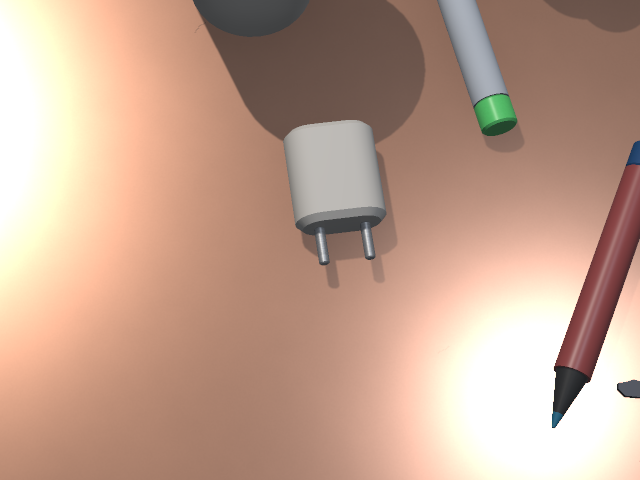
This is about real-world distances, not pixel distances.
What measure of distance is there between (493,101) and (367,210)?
76 mm

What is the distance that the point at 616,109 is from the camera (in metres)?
0.666

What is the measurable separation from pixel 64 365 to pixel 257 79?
15.0 centimetres

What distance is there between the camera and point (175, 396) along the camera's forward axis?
61.2 centimetres

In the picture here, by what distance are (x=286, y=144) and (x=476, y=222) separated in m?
0.087

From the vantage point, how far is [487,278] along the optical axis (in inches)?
25.03

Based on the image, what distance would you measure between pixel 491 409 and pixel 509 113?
0.126m

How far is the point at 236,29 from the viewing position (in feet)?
2.175

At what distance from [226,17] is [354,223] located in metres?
0.106

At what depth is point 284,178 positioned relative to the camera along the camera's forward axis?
0.647 m

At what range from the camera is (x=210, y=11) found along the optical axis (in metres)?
0.656

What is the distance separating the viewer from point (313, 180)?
0.623 m

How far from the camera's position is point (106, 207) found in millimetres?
639

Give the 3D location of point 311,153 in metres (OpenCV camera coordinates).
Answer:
(-0.003, -0.036, 0.627)

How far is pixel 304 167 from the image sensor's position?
0.626 meters

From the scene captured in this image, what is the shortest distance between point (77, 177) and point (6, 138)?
1.40 inches

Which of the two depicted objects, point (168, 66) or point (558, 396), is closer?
point (558, 396)

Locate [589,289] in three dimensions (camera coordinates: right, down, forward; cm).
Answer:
(11.0, 2.0, 62.2)

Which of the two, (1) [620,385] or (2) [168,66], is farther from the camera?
(2) [168,66]

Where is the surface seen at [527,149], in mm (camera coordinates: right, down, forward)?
(89, -39, 657)
